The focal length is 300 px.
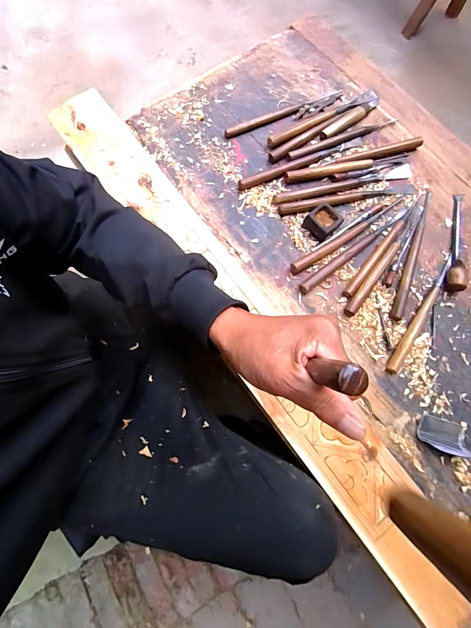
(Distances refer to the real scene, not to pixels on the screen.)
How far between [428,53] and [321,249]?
143.9 centimetres

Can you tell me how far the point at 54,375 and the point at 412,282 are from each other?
20.49 inches

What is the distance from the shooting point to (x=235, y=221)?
50.2 cm

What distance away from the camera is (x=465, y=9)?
1374mm

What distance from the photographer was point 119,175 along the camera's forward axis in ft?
1.575

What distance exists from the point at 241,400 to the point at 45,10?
1868 mm

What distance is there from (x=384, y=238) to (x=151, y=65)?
123.2cm

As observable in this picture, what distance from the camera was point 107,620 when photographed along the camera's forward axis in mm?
747

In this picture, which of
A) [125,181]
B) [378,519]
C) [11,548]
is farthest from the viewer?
[125,181]

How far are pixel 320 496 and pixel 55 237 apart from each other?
41.1 cm

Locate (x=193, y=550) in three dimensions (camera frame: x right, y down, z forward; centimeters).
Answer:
(-5.3, 28.9, 39.0)

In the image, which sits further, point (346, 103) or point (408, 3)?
point (408, 3)

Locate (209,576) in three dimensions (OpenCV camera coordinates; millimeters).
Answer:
(-67, 641, 783)

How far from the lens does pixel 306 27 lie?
612 mm

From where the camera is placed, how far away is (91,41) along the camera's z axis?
1.166 metres

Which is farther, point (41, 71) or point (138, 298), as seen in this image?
point (41, 71)

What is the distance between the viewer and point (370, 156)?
535 millimetres

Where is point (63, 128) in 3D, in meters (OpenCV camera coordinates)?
(-0.303, -0.329, 0.496)

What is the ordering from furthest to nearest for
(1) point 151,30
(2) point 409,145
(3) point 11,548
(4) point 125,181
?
(1) point 151,30 > (2) point 409,145 > (4) point 125,181 > (3) point 11,548

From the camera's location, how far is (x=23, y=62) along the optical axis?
109.3cm

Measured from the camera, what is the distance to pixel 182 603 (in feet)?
2.520

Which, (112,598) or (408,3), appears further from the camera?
(408,3)

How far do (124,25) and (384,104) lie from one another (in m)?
1.323
